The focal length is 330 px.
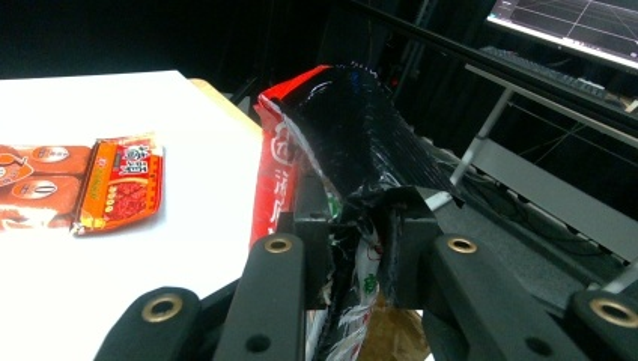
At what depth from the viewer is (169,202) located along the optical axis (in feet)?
1.38

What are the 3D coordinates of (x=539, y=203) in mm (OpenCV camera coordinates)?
(990, 107, 1453)

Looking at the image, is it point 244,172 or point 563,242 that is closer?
point 244,172

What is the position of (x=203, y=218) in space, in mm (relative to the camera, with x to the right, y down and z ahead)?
(-145, 49, 413)

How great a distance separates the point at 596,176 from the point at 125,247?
188.2 centimetres

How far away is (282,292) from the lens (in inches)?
2.26

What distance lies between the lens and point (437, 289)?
7.0cm

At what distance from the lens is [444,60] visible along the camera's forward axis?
1.99 m

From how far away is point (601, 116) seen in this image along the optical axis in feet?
2.59

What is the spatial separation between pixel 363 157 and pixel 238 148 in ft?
1.61

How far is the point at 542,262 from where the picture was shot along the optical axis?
1558 mm

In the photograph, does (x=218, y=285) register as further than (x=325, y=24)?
No

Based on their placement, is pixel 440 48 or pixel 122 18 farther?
pixel 122 18

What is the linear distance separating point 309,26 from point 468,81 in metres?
1.04

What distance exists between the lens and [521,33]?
4.235ft

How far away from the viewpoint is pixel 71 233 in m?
0.34

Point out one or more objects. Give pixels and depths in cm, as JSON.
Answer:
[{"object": "bag", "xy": [346, 158], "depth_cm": 8.9}]

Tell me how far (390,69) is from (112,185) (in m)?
1.80
